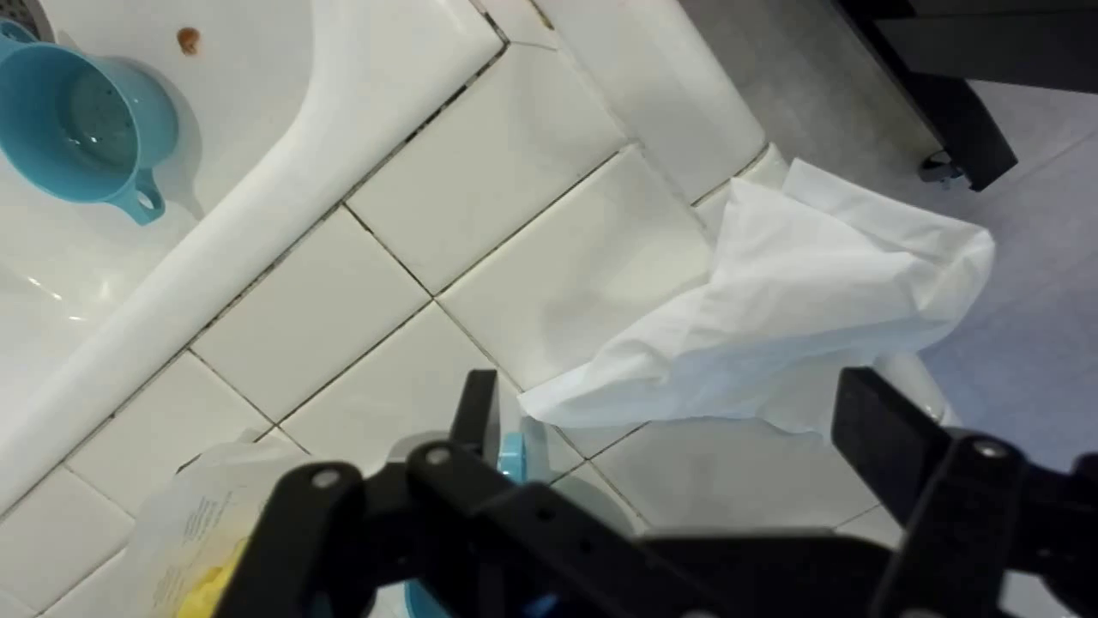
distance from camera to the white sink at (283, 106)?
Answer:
roughly 0.415 m
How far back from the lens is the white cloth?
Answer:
roughly 0.217 m
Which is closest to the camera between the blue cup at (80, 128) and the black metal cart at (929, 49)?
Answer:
the blue cup
